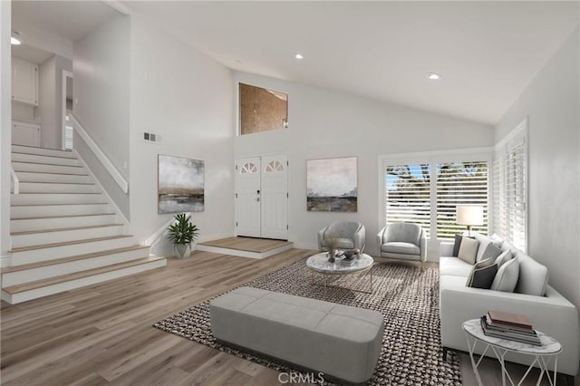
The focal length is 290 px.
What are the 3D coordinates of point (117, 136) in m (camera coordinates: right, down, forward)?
(-3.39, -1.11, 5.64)

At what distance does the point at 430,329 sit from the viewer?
109 inches

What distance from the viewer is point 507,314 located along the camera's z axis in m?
1.80

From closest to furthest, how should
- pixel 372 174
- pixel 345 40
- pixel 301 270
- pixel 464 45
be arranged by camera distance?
pixel 464 45, pixel 345 40, pixel 301 270, pixel 372 174

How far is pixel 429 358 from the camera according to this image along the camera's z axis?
2.29 metres

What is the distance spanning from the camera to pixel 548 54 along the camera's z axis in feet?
8.08

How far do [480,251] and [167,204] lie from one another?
560 cm

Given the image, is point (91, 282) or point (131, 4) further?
point (131, 4)

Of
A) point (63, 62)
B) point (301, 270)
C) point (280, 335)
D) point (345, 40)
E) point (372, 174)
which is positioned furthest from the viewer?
point (63, 62)

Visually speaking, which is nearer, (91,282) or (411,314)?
(411,314)

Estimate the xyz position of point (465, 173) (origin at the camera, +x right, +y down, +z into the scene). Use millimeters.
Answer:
(3206, -356, 5254)

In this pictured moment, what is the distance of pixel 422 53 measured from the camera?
10.2 ft

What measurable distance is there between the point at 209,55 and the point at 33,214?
4934mm

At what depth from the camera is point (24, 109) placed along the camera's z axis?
814 cm

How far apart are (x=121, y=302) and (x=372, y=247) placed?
4.51 metres

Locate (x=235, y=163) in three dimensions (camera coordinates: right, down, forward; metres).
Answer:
(-1.50, -0.81, 7.86)

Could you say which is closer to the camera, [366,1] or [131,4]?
[366,1]

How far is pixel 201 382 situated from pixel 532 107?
398 centimetres

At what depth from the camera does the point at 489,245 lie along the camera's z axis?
10.8 ft

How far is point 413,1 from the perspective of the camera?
2.27 meters

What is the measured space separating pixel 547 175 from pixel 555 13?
4.43 feet

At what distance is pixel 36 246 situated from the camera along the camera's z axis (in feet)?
14.0

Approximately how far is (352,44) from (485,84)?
163 centimetres
